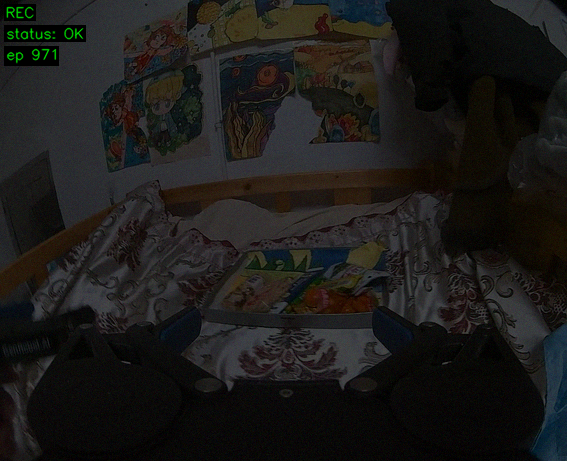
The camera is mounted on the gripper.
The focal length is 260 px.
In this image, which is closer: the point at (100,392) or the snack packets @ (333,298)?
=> That would be the point at (100,392).
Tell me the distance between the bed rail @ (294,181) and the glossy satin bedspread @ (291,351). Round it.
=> Just about 22 inches.
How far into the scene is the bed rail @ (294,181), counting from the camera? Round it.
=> The depth is 32 inches.
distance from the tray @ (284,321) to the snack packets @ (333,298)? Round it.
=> Estimated: 4 inches.
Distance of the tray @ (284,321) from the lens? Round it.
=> 18 inches.
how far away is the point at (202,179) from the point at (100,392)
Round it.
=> Around 37 inches, point to point.
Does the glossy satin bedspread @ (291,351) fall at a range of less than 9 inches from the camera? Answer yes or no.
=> no
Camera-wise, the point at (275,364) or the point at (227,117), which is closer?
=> That would be the point at (275,364).
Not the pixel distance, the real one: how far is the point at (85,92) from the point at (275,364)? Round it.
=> 51 inches or so.
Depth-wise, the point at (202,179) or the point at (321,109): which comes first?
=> It's the point at (321,109).
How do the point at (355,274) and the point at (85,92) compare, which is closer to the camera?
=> the point at (355,274)
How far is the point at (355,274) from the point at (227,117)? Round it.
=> Looks like 26 inches.
